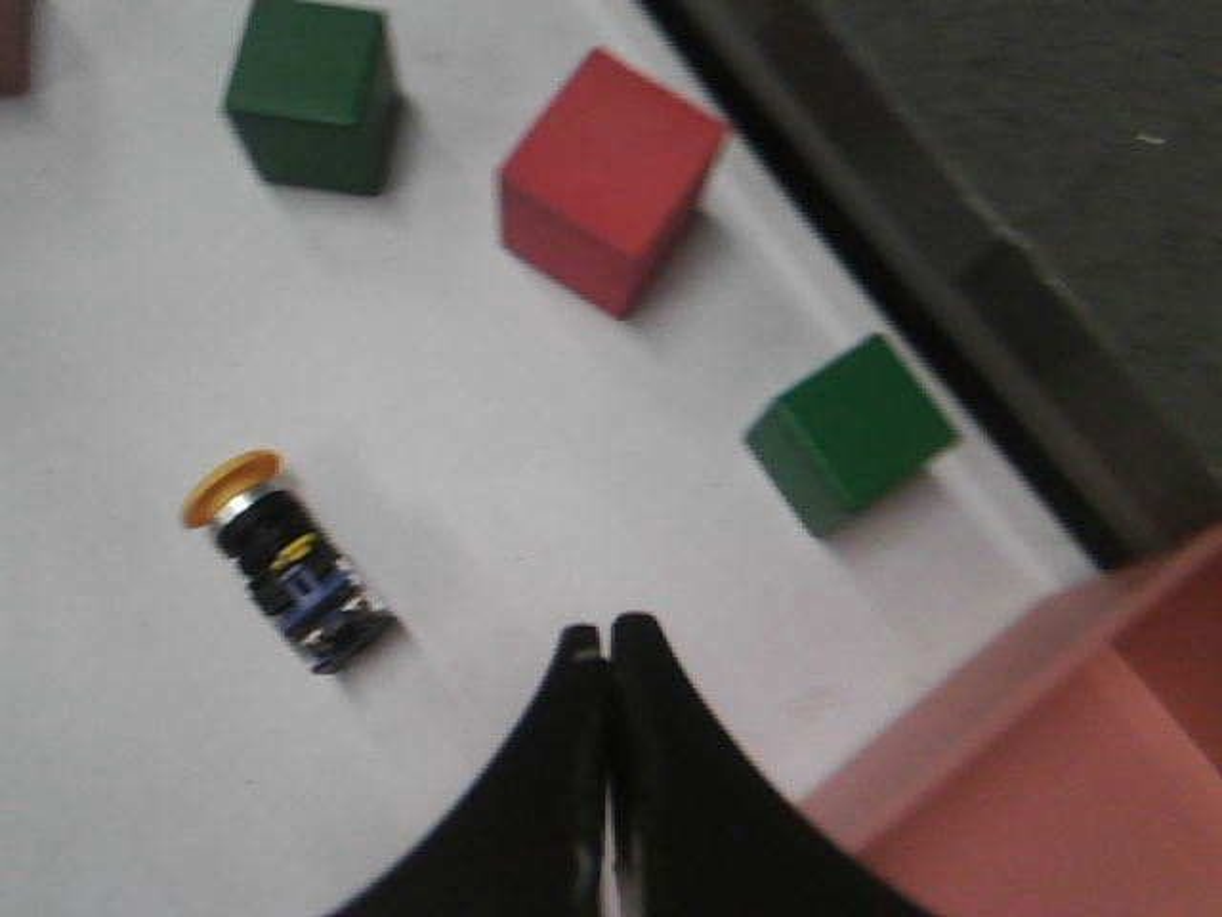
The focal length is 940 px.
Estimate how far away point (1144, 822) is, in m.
0.339
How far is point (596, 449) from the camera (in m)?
0.366
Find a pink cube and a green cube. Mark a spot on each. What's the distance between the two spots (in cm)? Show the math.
Pink cube: pixel (604, 180), depth ≈ 32.6 cm
Green cube: pixel (860, 425), depth ≈ 32.2 cm
Difference in the image plane ≈ 12.2 cm
Depth difference = 32.6 − 32.2 = 0.4 cm
Total distance = √(difference in the image plane² + depth difference²) = √(12.2² + 0.4²) = 12.2 cm
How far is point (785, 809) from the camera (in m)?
0.074
